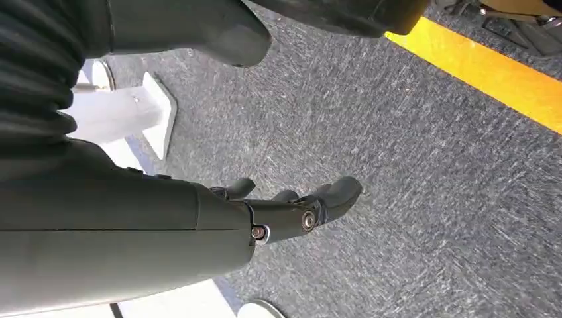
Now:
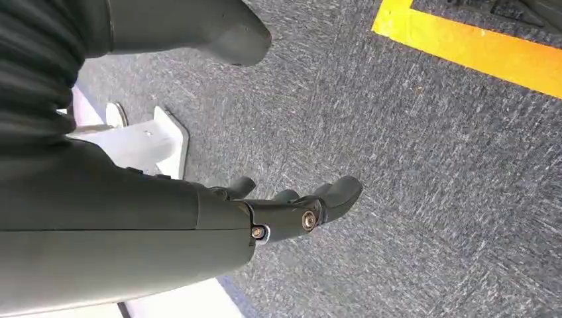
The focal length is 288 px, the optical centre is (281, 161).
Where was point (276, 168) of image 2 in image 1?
[261, 150]
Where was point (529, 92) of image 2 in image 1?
[505, 108]
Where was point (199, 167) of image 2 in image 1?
[185, 139]
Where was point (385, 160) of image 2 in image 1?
[366, 155]
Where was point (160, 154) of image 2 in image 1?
[146, 121]
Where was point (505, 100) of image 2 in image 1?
[483, 113]
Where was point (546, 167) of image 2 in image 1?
[509, 180]
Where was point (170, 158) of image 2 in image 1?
[156, 126]
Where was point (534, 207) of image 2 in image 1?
[493, 214]
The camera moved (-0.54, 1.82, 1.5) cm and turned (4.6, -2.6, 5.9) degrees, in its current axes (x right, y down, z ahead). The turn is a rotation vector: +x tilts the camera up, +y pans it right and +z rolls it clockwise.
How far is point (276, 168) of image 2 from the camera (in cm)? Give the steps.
Match in image 1: (261, 150)
Lens distortion: small
With the camera's turn undone = (261, 150) rotated by (-4.6, 2.6, -5.9) degrees = (274, 175)
Parallax in y = 175 - 168 = 7 px, too small to triangulate
Estimated depth ≈ 85.3 cm
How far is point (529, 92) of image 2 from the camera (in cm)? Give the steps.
Match in image 1: (505, 108)
Lens distortion: small
With the camera's turn undone = (505, 108) rotated by (-4.6, 2.6, -5.9) degrees = (517, 106)
Parallax in y = 106 - 92 = 14 px
Pixels from centre = 106 - 161 = -55 px
Depth = (focal length · move down - pixels from centre · move ahead) / parallax = (288 · 1.82 - (-55) · 1.5) / 14 = (524.16 - (-82.5)) / 14 = 606.66 / 14 = 43.3 cm
